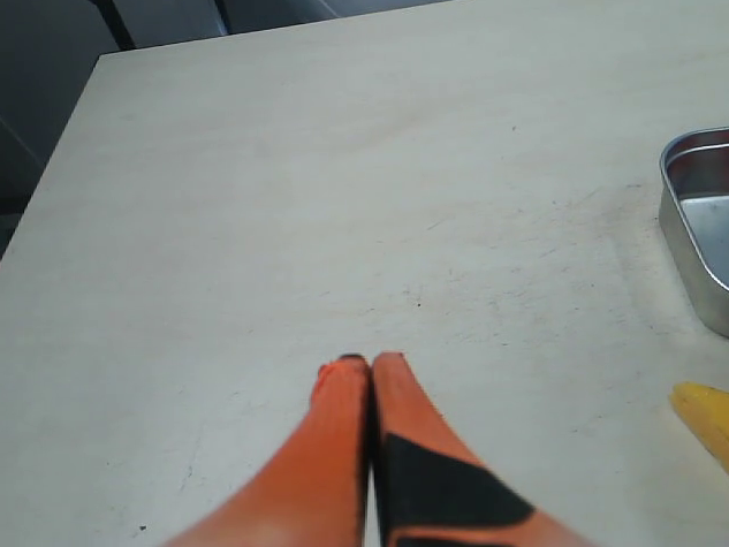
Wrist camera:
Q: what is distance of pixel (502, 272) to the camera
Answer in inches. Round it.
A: Measured from the camera, pixel (502, 272) is 18 inches away.
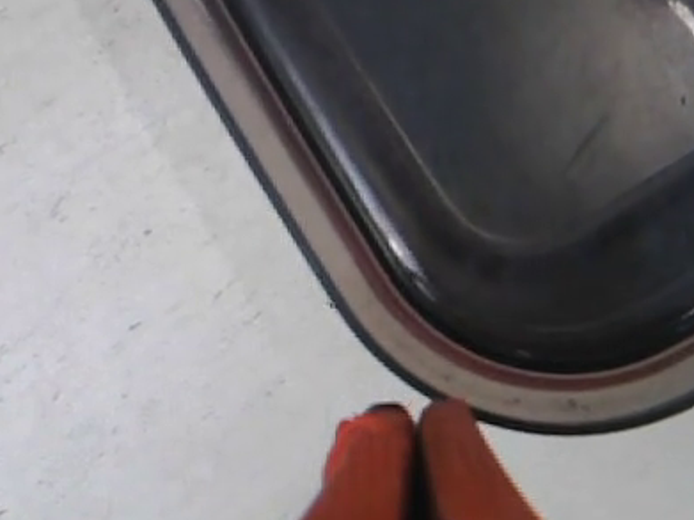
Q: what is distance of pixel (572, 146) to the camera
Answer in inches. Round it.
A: Measured from the camera, pixel (572, 146) is 8 inches away.
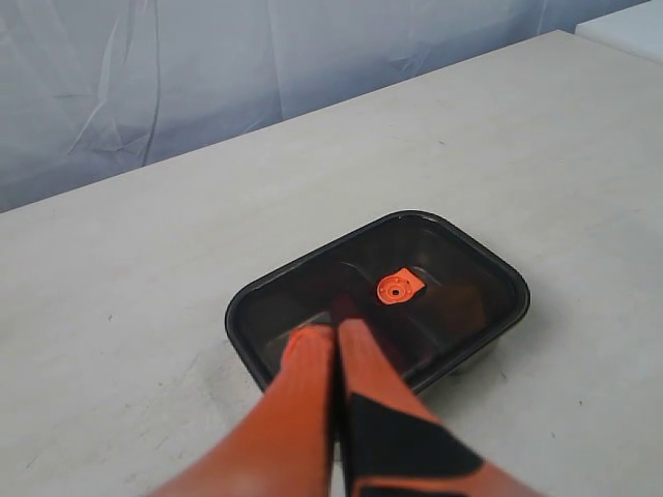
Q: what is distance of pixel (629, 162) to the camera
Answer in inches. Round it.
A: Measured from the camera, pixel (629, 162) is 26 inches away.
